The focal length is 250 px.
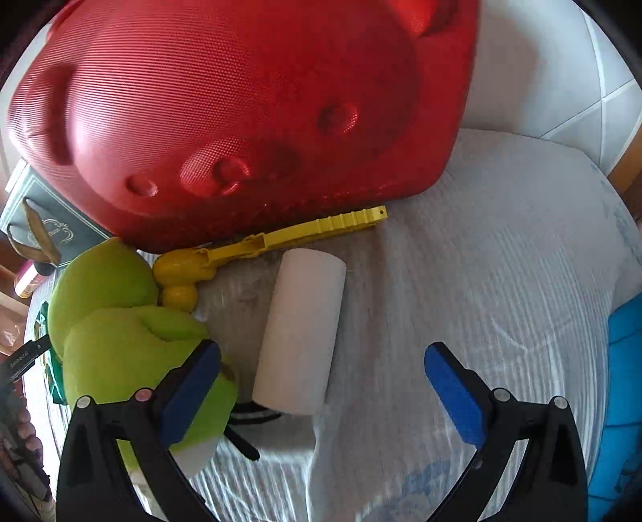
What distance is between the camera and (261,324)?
0.184m

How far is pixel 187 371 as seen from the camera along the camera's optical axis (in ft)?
0.259

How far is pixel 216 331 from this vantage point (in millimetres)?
187

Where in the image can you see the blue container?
(618, 402)

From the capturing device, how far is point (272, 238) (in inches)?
6.43

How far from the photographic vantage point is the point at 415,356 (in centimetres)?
16.1

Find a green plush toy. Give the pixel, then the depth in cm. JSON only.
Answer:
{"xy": [124, 333], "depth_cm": 11.0}

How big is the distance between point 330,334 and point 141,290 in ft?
0.461

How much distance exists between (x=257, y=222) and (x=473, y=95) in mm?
314

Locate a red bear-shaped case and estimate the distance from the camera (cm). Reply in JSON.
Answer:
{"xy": [241, 113], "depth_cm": 8.1}

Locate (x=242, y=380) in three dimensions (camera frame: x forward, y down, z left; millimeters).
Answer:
(170, 84, 60)

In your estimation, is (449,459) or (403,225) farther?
(403,225)

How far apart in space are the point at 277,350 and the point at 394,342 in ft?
0.271

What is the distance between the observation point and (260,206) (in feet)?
0.501

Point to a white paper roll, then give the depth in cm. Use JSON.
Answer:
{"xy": [299, 329], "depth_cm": 14.2}

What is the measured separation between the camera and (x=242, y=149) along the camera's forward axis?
0.316ft

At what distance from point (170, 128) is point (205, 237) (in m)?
0.104

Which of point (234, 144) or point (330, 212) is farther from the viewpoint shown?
point (330, 212)

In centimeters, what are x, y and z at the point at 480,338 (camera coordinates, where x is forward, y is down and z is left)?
(15.7, 5.2, -12.4)

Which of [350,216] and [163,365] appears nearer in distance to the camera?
[163,365]

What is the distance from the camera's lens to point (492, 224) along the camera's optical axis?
19.0 centimetres
